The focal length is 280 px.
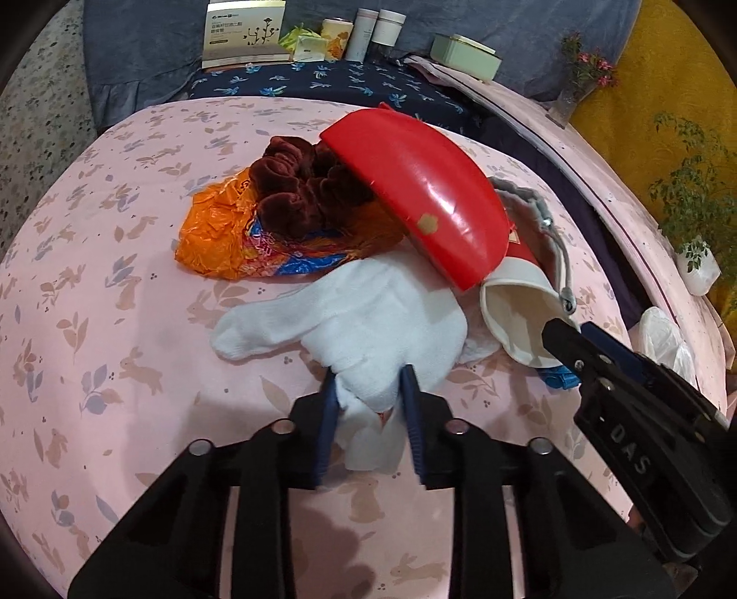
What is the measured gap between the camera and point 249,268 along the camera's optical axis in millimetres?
137

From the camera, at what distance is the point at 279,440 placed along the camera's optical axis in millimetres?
70

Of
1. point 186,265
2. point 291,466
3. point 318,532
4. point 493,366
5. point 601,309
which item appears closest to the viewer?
point 291,466

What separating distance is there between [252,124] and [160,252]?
7.16 inches

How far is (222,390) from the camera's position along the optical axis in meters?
0.112

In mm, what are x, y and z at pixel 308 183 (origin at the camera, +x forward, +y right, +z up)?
(149, -34, 66)

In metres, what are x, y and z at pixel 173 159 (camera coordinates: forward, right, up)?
(0.189, -0.178, 0.127)

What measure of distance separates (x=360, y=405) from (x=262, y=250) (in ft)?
0.301

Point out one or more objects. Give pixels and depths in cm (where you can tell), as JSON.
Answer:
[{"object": "red scoop-like lid", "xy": [414, 193], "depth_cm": 10.2}, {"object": "orange snack wrapper", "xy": [222, 235], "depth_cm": 14.2}, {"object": "dark red scrunchie", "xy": [300, 184], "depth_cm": 14.6}, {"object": "pink rabbit-print cloth", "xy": [114, 284]}, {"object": "white glove", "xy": [368, 317], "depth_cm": 11.8}]

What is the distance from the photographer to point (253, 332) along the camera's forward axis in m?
0.116

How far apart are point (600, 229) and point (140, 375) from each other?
0.738 metres

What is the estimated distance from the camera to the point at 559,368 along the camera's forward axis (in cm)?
14.8

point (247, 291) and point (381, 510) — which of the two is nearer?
point (381, 510)

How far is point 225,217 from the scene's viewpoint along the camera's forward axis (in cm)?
14.5

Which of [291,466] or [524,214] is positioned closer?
[291,466]

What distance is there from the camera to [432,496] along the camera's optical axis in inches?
4.24

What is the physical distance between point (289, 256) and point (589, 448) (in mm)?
241

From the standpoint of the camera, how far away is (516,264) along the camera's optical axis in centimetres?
12.0
